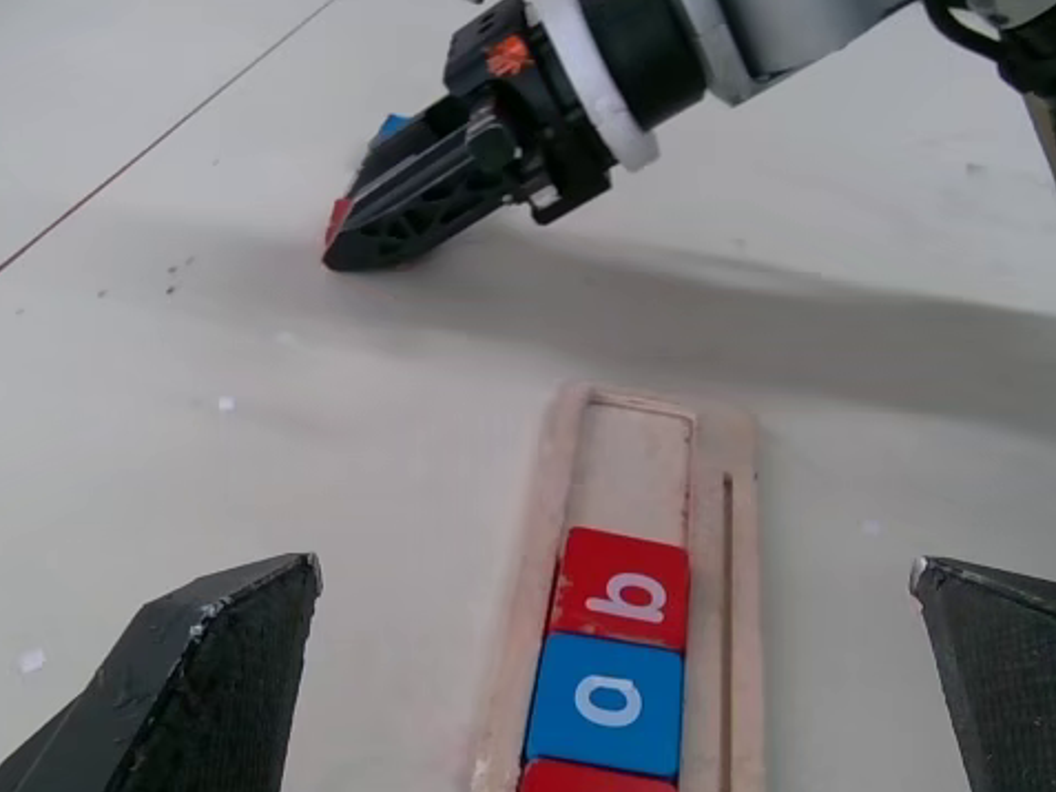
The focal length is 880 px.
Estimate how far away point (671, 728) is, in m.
0.185
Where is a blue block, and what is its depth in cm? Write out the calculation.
Position in the image: (609, 695)
Opposite edges: (533, 693), (680, 715)
Size in pixels = √((680 − 533)² + (715 − 693)²) = 149 px
Real size ≈ 3.1 cm
Distance from the camera = focal length × real size / size in pixels = 880 × 3.1 / 149 = 18.3 cm
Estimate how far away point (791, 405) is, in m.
0.276
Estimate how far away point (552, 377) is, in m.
0.272
